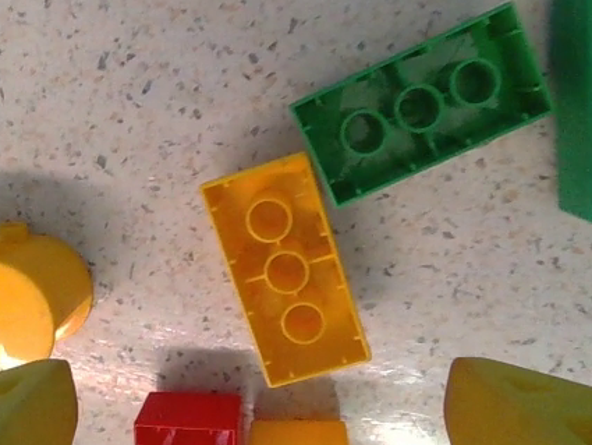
Prompt: Identify the one closer to the camera: the spot at x=428, y=272 or the spot at x=510, y=119.
Response: the spot at x=510, y=119

Prompt: Compute the depth of the spot at x=183, y=341 in camera coordinates. A rough figure will do.
Response: about 19 cm

Prompt: Range to the spot at x=32, y=223? A rough figure will do.
Response: about 18 cm

